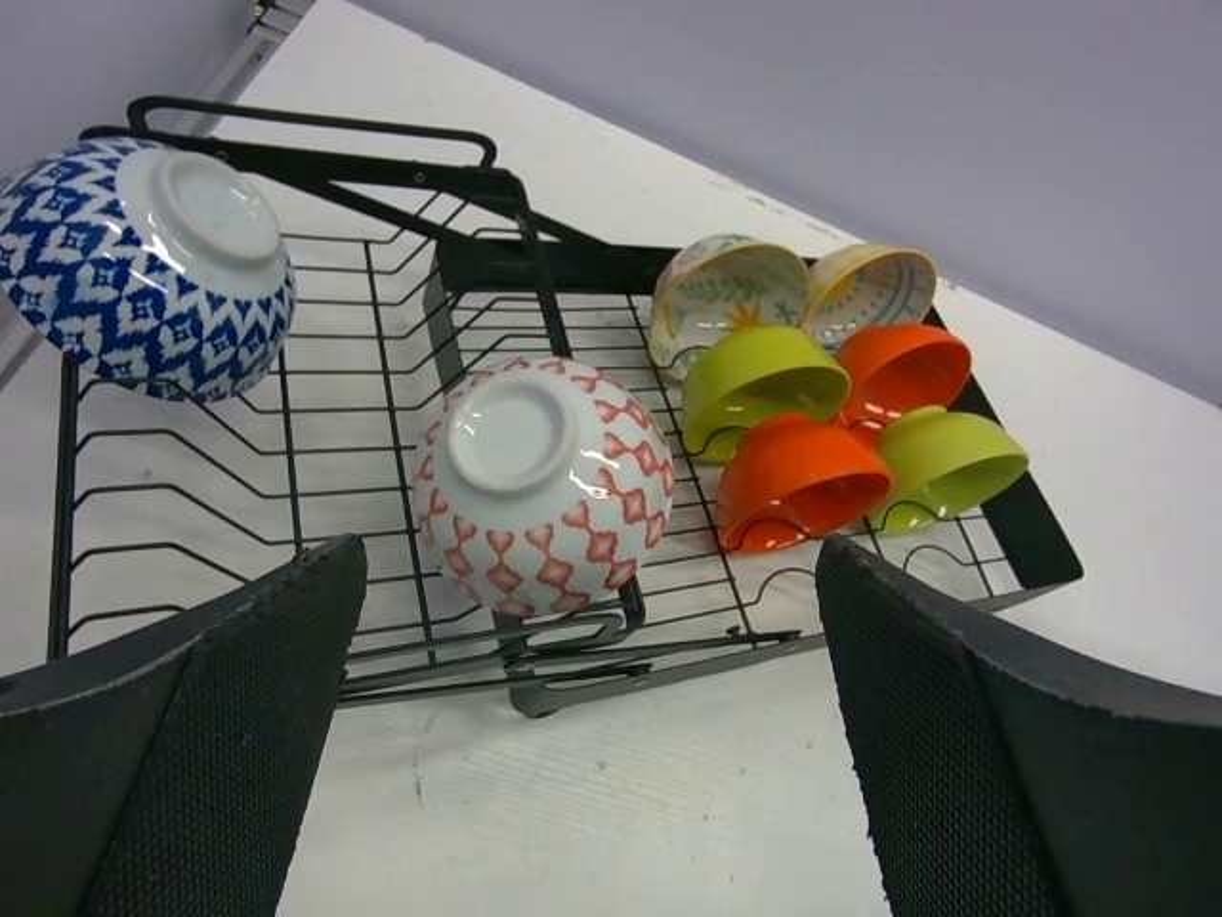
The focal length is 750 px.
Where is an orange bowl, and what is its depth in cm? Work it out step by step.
Position in the image: (799, 478)
Opposite edges: (717, 517), (864, 444)
Size in the image = √((864 − 717)² + (517 − 444)²) = 164 px
Actual size ≈ 9.5 cm
Distance = focal length × actual size ÷ size in the image = 750 × 9.5 ÷ 164 = 43.4 cm
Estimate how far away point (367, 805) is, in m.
0.349
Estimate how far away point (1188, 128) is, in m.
0.639
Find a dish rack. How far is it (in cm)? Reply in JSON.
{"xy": [434, 276], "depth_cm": 44.9}
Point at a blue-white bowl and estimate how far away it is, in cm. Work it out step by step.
Position in the image: (142, 253)
Opposite edges: (147, 142), (147, 392)
Size in the image = 392 − 142 = 250 px
Actual size ≈ 9.5 cm
Distance = focal length × actual size ÷ size in the image = 750 × 9.5 ÷ 250 = 28.5 cm
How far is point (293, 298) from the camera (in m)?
0.328
